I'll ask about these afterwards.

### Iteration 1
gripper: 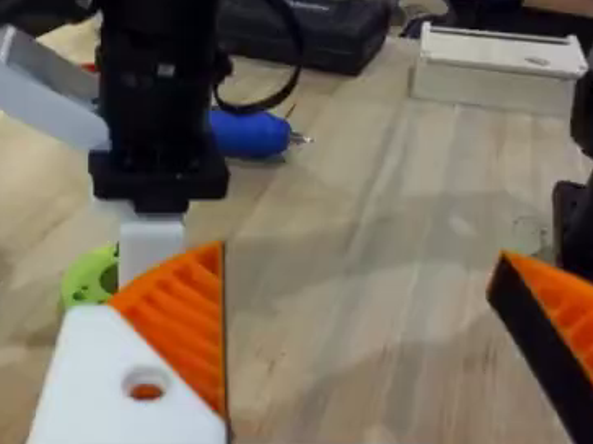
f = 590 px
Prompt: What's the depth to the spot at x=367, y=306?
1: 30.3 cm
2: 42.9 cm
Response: 2

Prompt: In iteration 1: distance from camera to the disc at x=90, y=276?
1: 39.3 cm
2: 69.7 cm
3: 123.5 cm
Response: 1

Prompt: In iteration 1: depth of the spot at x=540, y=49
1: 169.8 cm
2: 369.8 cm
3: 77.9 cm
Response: 3


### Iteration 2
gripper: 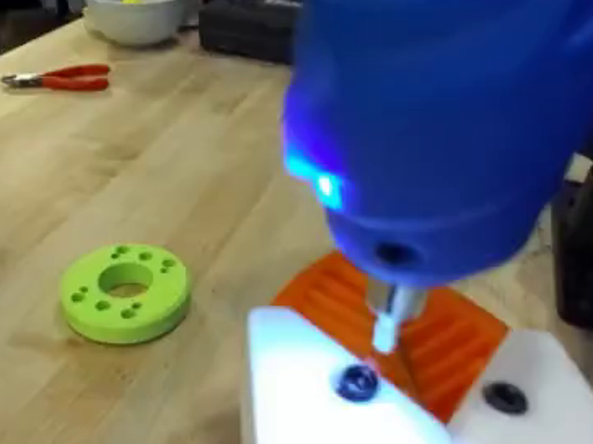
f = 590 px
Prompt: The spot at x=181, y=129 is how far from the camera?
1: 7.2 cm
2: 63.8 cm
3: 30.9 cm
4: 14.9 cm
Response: 2

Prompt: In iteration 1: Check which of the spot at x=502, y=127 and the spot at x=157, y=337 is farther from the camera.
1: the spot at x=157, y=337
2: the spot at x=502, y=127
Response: 2

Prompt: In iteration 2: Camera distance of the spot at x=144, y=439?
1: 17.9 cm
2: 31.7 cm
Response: 2

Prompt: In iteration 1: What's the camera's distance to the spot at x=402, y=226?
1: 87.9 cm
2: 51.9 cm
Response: 2

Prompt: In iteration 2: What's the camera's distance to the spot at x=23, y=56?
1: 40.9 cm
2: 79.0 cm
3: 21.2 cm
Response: 2

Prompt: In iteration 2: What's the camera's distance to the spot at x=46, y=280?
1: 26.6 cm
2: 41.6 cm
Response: 2

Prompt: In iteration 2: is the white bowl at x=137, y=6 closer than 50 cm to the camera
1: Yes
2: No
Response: 2

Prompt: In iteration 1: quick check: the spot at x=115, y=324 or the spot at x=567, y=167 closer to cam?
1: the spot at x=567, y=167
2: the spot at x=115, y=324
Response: 2

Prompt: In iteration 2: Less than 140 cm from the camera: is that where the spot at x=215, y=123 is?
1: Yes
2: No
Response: 1

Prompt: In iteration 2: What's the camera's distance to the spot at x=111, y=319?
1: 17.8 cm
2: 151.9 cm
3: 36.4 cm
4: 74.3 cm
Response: 3

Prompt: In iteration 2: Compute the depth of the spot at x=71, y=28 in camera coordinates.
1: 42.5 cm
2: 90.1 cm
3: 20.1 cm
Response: 2

